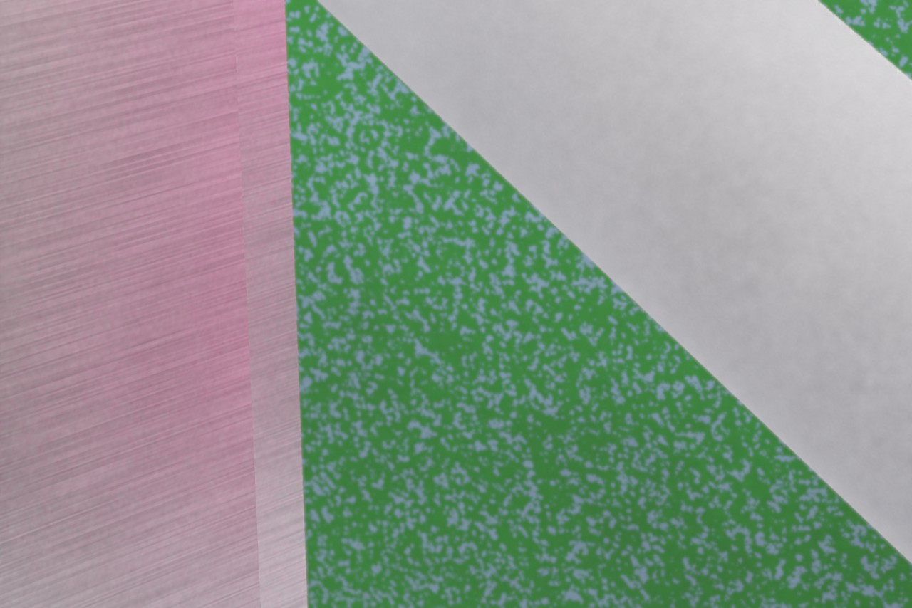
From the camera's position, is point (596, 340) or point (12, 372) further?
point (596, 340)

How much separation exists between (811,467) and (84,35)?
0.585ft

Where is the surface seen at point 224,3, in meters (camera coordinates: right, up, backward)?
(-0.031, 0.041, -0.335)

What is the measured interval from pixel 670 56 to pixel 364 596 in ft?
1.623

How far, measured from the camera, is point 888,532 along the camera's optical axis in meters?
0.434

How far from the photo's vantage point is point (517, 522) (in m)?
0.857

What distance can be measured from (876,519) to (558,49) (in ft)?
0.328

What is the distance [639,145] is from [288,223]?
91 millimetres

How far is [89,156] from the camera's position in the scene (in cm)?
32.6

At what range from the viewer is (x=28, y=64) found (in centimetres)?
31.6

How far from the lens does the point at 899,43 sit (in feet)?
2.391

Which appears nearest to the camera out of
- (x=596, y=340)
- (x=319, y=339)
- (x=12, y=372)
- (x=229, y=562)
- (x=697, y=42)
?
(x=12, y=372)

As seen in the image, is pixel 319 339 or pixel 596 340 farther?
pixel 319 339

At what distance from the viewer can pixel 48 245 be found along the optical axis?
0.325 metres

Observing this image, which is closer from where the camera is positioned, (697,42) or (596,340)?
(697,42)

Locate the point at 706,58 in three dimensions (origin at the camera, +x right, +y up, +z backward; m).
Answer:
(0.044, 0.043, -0.435)

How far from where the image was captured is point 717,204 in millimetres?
430

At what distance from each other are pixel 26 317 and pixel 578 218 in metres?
0.151

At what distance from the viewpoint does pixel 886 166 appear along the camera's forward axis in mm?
425

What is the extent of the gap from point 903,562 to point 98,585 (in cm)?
47.9

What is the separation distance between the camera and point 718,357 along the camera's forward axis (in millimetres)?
442

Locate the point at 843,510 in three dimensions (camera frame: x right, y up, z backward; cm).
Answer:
(12.3, -6.6, -78.9)

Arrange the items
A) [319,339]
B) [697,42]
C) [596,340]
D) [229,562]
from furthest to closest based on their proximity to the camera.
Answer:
[319,339], [596,340], [697,42], [229,562]
